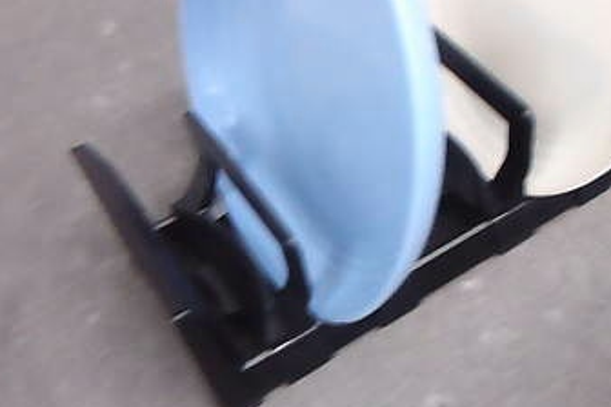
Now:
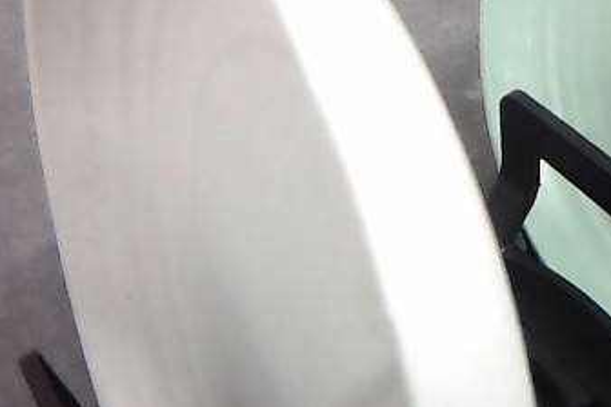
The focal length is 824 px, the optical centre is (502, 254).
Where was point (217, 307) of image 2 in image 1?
out of view
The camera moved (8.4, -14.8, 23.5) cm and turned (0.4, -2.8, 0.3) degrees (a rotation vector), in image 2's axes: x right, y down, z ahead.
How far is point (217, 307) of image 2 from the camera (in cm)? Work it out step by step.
Same point in image 1: out of view, so can't triangulate
Estimated depth ≈ 20.4 cm
